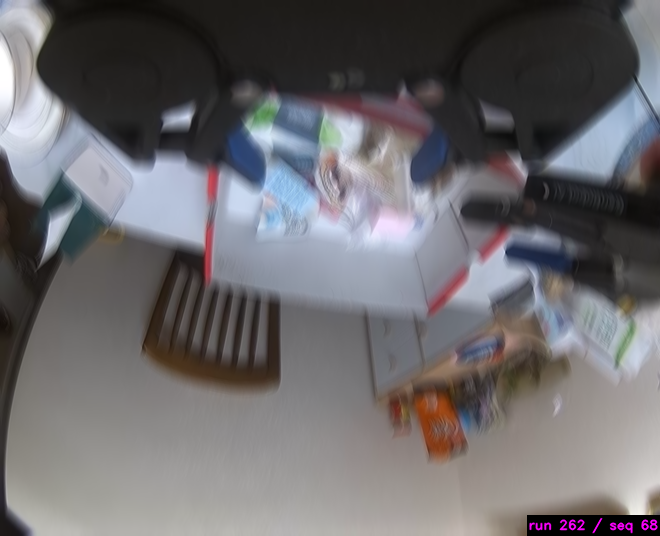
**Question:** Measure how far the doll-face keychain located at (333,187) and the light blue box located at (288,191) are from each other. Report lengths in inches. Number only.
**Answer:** 1.8

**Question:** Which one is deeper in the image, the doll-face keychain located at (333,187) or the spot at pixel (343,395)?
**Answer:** spot at pixel (343,395)

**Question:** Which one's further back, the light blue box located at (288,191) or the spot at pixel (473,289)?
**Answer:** spot at pixel (473,289)

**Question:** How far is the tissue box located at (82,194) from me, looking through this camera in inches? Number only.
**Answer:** 9.6

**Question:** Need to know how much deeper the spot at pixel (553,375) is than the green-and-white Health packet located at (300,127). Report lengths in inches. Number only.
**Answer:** 15.4

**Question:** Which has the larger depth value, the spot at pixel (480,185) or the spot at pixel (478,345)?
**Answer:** spot at pixel (478,345)

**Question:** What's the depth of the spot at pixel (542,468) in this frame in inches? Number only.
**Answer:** 23.8

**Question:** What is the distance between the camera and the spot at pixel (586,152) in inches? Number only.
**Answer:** 12.3

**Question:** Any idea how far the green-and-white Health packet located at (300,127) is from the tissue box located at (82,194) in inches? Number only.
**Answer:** 9.8

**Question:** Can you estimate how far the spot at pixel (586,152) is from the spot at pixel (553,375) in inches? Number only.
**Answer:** 24.7

